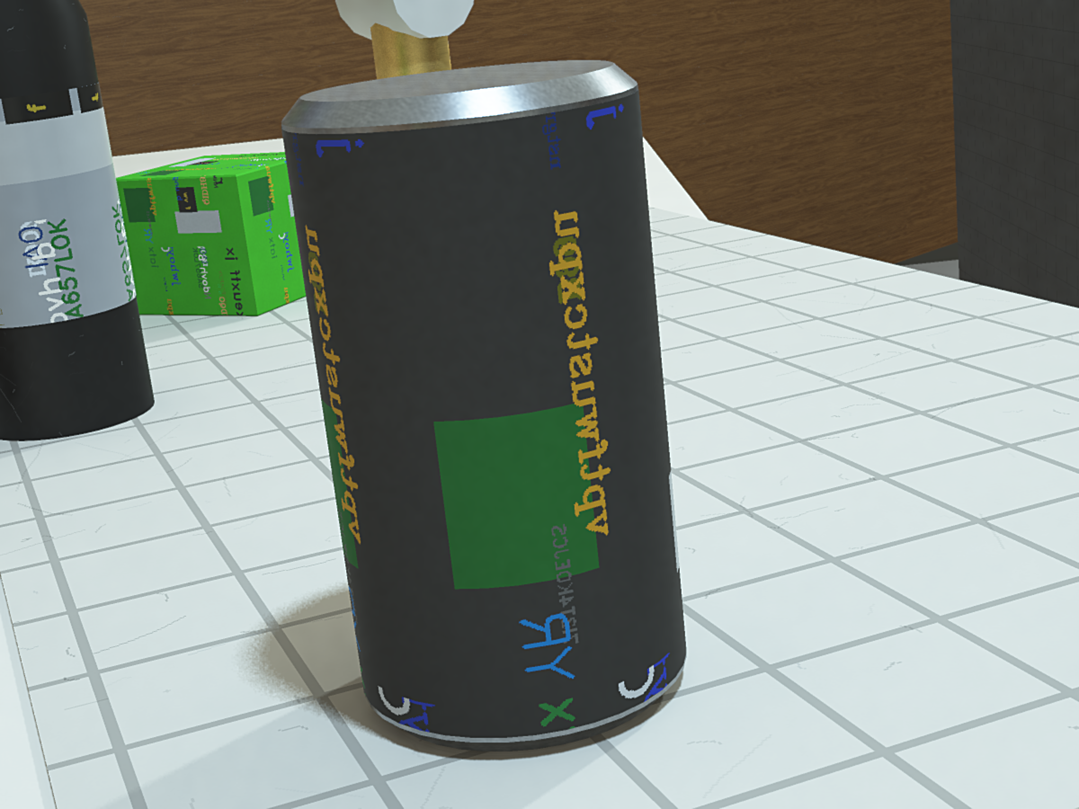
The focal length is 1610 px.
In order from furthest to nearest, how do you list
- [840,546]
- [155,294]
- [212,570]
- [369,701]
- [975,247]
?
[975,247]
[155,294]
[212,570]
[840,546]
[369,701]

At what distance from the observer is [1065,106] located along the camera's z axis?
1.208 metres

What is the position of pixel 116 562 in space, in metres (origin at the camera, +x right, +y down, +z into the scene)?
(-0.112, 0.042, 0.424)

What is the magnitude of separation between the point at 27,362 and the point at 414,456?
300 mm

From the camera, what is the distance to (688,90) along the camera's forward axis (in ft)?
14.475

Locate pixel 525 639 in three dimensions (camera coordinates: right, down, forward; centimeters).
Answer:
(-0.3, 4.3, 29.1)

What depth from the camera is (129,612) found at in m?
0.389

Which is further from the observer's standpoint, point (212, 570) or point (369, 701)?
point (212, 570)

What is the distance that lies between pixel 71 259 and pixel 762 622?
0.977 ft

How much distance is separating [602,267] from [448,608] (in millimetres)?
68

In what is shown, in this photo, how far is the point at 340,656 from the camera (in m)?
0.351

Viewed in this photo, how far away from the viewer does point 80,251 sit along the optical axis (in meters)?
0.541

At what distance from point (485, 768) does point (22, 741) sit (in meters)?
0.102

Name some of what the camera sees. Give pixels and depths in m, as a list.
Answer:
- box (212, 235): 0.711 m

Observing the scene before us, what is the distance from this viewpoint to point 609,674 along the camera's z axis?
29.8 cm

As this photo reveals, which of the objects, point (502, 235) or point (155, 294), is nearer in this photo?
point (502, 235)

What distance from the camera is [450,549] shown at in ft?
0.942

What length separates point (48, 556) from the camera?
43.4cm
